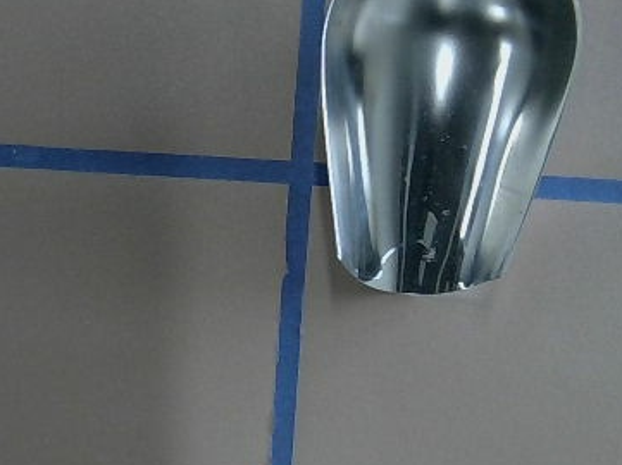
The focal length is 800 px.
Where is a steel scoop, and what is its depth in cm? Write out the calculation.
Position in the image: (448, 107)
Edges: (321, 88), (567, 88)
Span in the image = 567 - 321 = 246 px
Actual span ≈ 9.3 cm
Depth = focal length × actual span / span in the image = 800 × 9.3 / 246 = 30.2 cm
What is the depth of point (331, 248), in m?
0.346
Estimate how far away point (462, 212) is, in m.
0.317
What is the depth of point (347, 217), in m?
0.327
